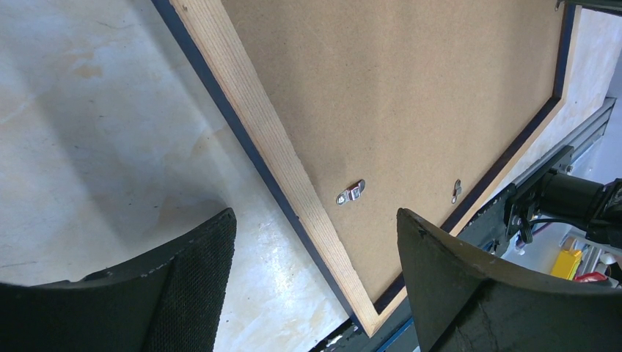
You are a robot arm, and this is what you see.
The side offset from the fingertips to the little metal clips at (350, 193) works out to 2.1 centimeters right.
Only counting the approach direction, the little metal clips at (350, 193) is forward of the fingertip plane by 3.6 centimeters.
